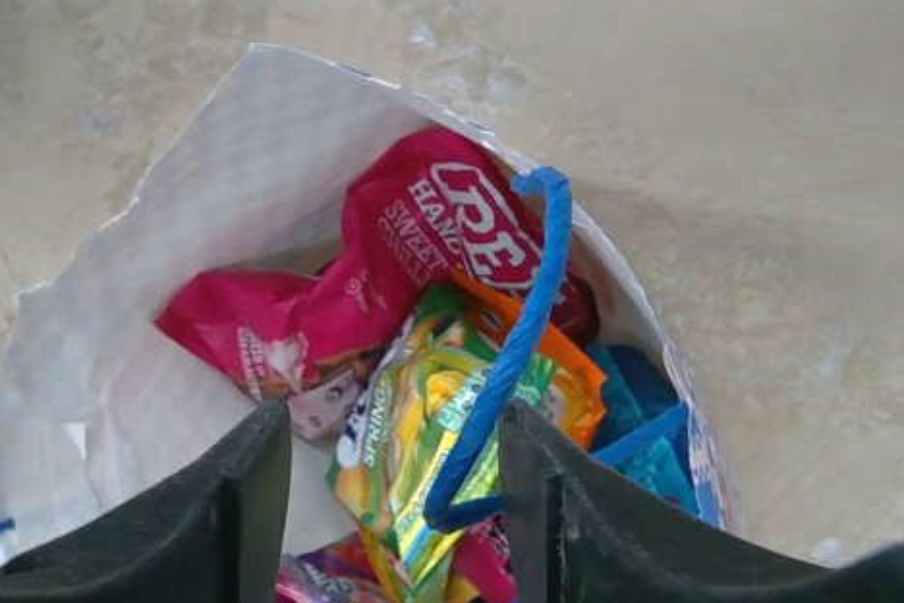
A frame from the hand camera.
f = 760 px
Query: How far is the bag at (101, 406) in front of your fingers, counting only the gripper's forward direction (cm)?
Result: 12.8
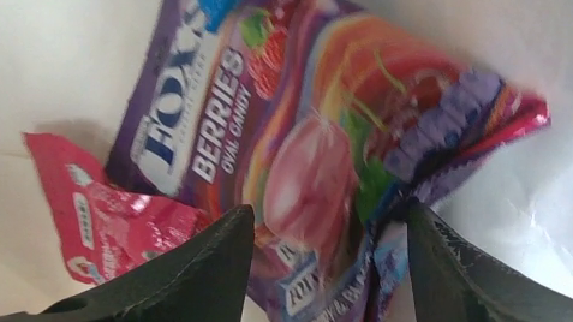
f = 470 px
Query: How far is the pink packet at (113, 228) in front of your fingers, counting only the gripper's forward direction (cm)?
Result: 3.1
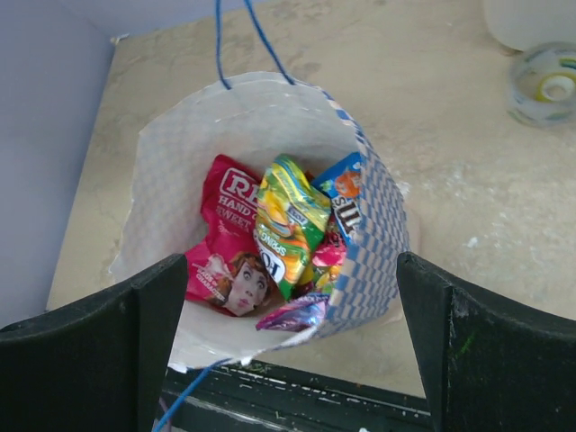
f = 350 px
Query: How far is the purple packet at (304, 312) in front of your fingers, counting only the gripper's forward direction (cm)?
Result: 7.0
